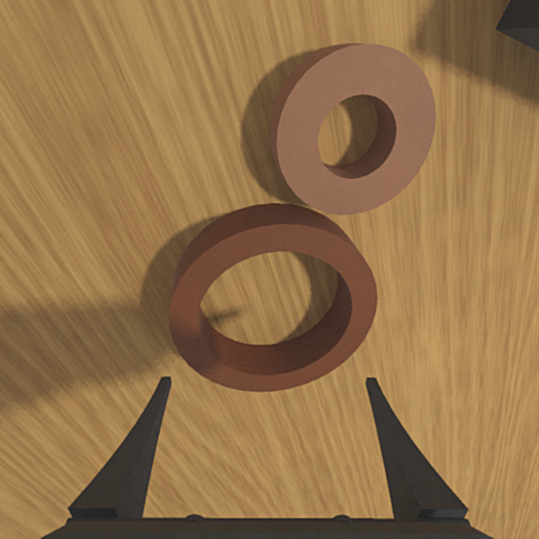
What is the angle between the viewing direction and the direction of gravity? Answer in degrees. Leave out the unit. 33
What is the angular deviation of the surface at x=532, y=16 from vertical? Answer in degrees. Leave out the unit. 0
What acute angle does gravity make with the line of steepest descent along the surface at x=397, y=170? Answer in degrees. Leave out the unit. 90
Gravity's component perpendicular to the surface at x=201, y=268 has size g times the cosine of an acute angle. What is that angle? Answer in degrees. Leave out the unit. 0
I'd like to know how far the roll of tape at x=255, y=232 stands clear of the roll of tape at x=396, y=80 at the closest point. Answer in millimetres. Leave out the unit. 6
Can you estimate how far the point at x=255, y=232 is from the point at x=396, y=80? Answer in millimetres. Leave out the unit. 78
